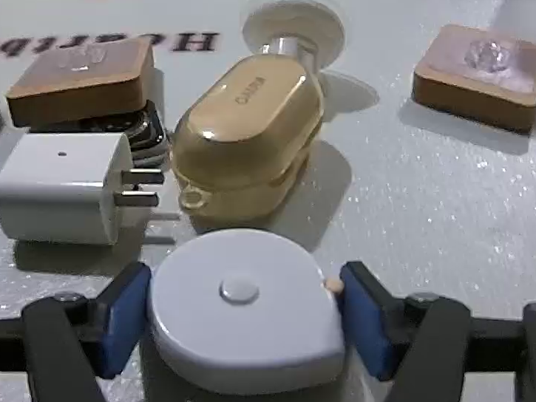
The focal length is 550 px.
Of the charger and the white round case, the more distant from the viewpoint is the charger.
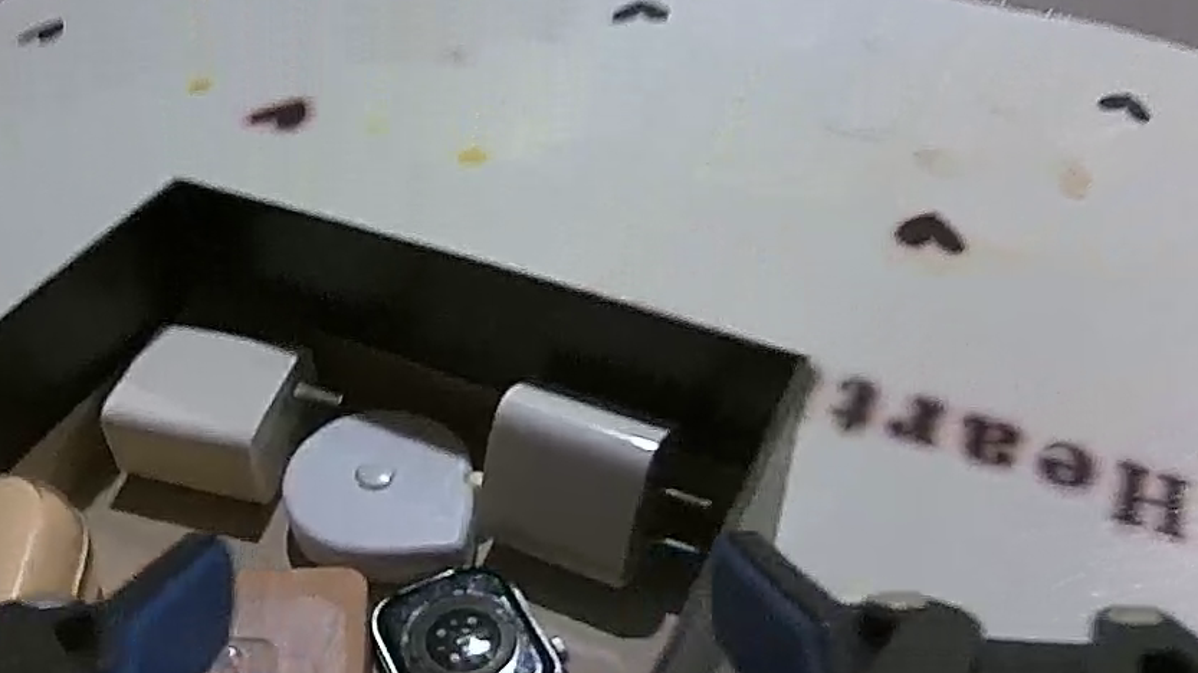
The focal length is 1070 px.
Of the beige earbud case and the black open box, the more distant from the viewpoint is the black open box.
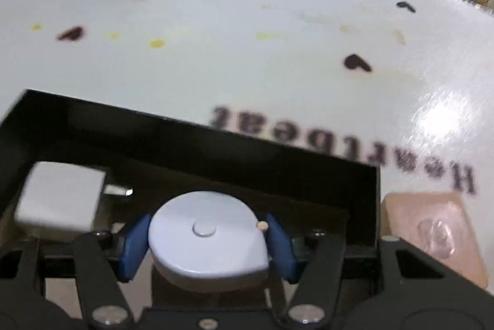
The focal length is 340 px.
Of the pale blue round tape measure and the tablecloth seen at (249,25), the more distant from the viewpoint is the tablecloth.
